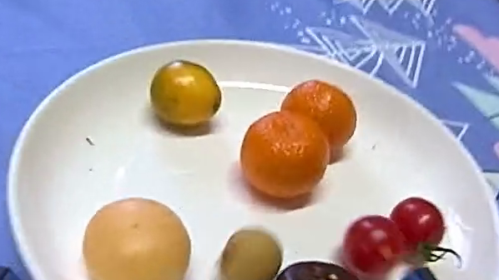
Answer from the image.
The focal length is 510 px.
In terms of width, is the orange fruit at (285, 147) smaller than 0.092 m? Format: JSON

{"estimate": true}

Given that the yellow fruit at (183, 92) won't move, must the orange fruit at (285, 147) go left or right to reach it? Format: JSON

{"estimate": "left"}

To be placed on the orange fruit at (285, 147), does the yellow fruit at (183, 92) have to go down or up in the frame? Format: JSON

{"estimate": "down"}

Reply with right or left: which side of the yellow fruit at (183, 92) is the white plate at (91, 147) on in the image? Format: JSON

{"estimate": "left"}

In the image, to move the yellow fruit at (183, 92) to the white plate at (91, 147), is the direction down or up? Format: JSON

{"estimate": "down"}

Would you say the yellow fruit at (183, 92) is wider than 0.1 m? Format: JSON

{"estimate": false}

